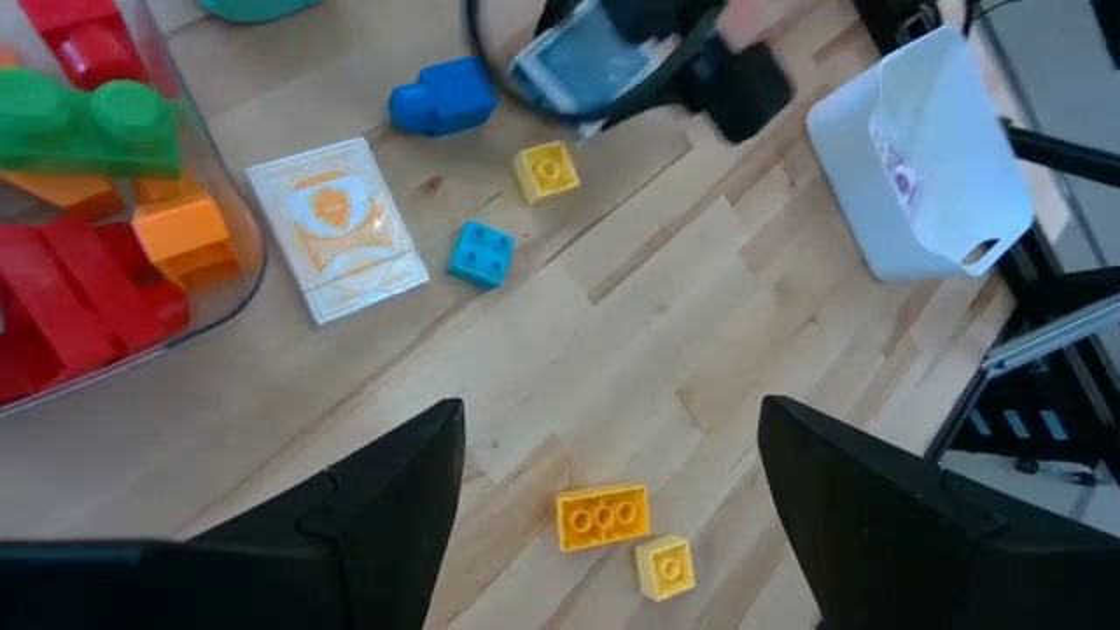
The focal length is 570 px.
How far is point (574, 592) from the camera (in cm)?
36.6
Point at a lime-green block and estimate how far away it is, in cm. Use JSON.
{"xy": [102, 132], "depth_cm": 23.1}
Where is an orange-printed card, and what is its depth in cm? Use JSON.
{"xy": [356, 261], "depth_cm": 31.3}
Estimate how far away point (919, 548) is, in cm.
6.5
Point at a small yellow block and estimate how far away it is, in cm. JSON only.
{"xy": [546, 174], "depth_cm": 37.5}
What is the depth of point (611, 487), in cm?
36.5
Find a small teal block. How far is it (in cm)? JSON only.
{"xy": [480, 261], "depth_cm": 34.2}
